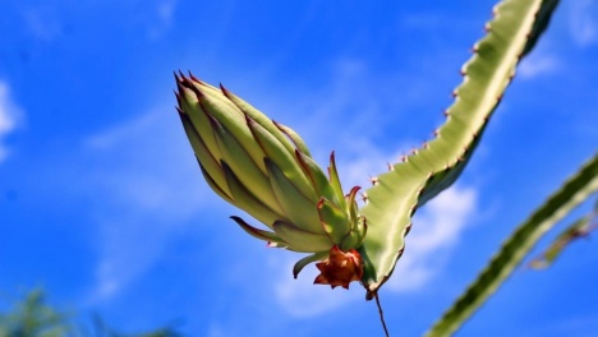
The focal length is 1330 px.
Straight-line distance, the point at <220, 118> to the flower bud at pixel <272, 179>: 1.4 inches.
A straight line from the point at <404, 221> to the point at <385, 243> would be 0.6 inches long.
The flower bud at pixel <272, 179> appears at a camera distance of 22.7 inches.
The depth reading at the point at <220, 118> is 22.4 inches.
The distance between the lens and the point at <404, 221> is 24.3 inches.
